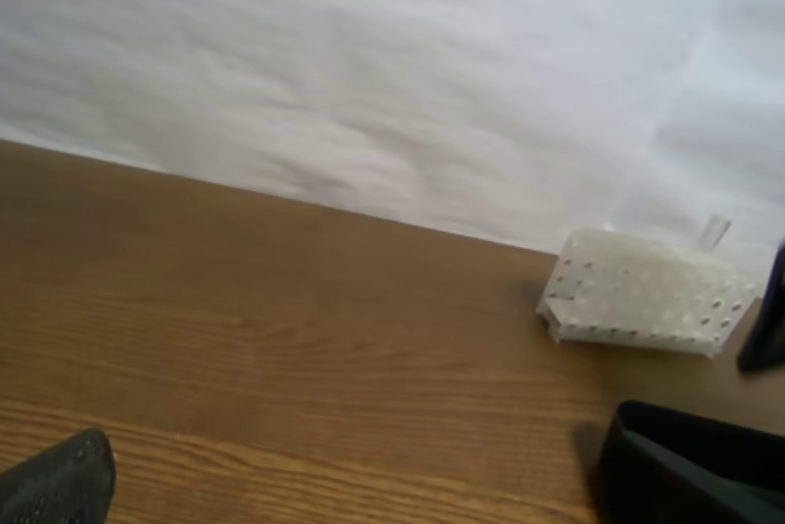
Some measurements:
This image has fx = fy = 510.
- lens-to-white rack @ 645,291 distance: 17.7 in
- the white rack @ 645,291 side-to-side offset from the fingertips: 9.5 in to the right
